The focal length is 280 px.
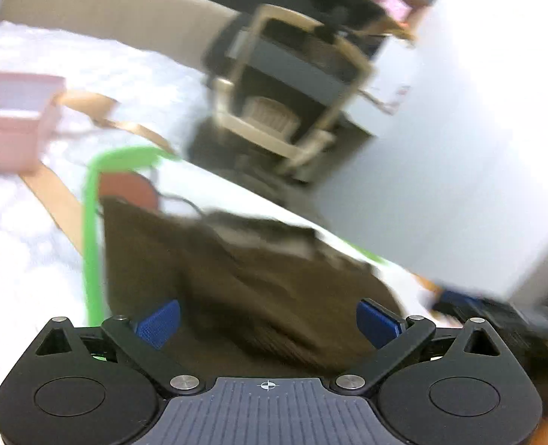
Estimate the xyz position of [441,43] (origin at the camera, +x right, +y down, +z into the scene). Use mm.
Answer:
(940, -1004, 1100)

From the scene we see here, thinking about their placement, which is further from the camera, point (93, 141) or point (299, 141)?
point (299, 141)

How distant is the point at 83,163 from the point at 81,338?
278 millimetres

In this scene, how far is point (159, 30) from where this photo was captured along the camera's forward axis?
3.126ft

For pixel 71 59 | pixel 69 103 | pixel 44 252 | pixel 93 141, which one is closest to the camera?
pixel 44 252

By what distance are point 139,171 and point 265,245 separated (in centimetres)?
16.8

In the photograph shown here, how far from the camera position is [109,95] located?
46.3 centimetres

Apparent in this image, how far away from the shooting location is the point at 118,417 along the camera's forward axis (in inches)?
1.60

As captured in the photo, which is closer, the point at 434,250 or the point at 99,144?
the point at 99,144

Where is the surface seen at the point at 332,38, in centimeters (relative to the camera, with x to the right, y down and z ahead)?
(19.4, -59.8, 74.6)

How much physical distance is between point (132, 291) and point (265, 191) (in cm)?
127.7

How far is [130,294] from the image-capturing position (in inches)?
6.65

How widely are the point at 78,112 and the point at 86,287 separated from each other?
1.105ft

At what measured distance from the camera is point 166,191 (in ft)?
0.94

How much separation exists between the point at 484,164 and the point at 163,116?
1046 mm

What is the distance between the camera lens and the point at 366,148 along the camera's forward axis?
154.5cm

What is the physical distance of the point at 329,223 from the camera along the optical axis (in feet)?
5.52

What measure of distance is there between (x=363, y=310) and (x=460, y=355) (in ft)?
0.21

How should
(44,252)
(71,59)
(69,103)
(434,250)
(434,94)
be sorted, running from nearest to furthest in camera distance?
(44,252) < (69,103) < (71,59) < (434,250) < (434,94)

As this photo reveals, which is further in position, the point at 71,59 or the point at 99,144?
the point at 71,59

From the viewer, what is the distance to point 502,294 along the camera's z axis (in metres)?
0.62

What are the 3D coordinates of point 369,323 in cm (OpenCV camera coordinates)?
(4.4, 4.6, 11.7)

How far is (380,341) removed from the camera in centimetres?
10.4
